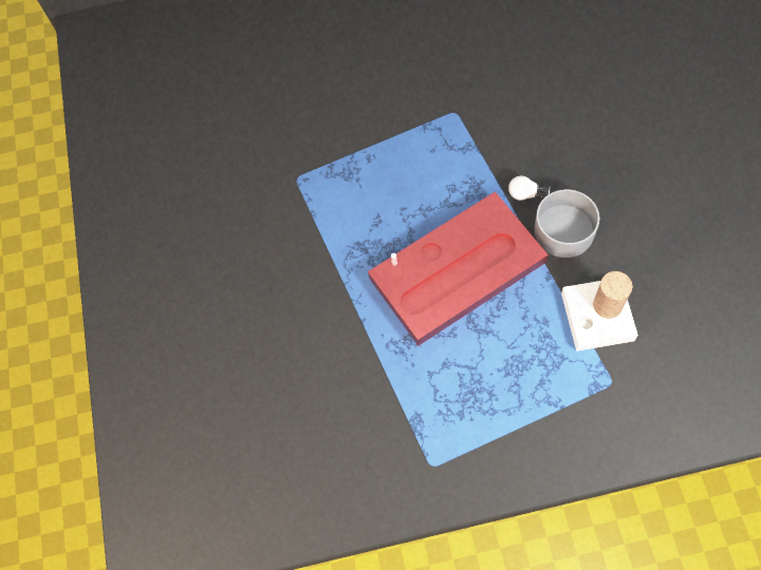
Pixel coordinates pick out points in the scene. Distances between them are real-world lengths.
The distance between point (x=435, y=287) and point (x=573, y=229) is 19.3 cm.
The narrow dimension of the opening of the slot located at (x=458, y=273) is 3.4 cm.
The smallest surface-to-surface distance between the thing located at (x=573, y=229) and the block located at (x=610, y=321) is 4.6 cm.
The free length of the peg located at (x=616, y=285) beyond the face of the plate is 5.9 cm.
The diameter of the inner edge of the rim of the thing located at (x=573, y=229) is 7.2 cm.
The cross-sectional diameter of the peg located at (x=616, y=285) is 3.5 cm.
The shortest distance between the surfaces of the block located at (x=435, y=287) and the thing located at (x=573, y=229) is 0.8 cm.
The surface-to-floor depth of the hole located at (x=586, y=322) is 1.3 cm.
